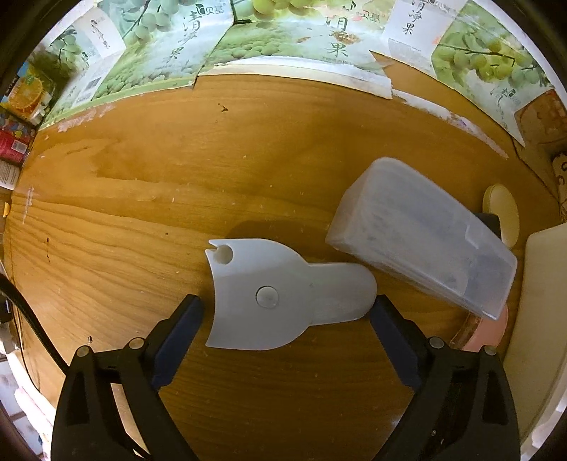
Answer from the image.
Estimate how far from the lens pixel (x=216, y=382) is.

10.6 cm

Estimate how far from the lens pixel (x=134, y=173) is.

12.0 cm

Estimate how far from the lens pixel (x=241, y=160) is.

12.0 cm

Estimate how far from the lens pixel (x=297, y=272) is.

9.4 cm

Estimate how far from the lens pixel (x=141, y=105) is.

12.7 cm

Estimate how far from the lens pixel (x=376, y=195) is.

5.9 cm

